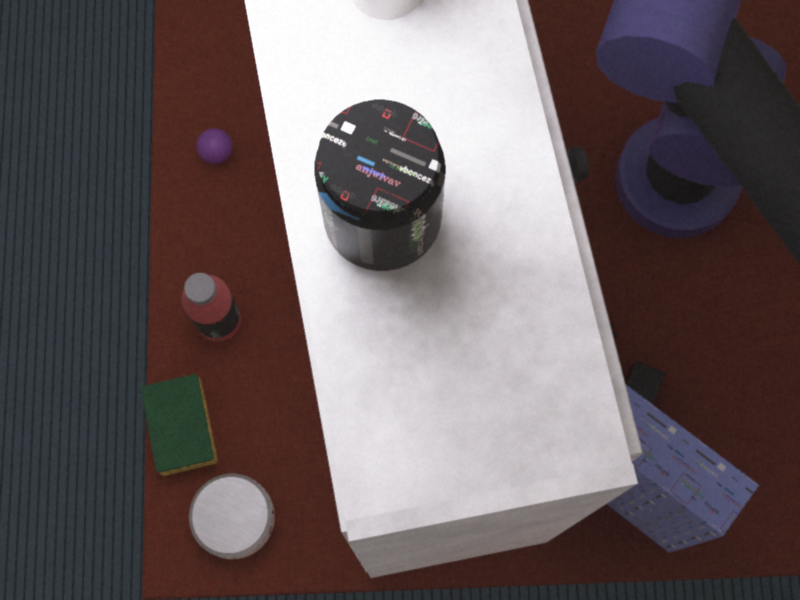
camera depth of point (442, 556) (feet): 3.6
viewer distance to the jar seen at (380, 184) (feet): 2.3
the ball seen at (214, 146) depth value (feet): 4.3
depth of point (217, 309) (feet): 4.0
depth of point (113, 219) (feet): 7.5
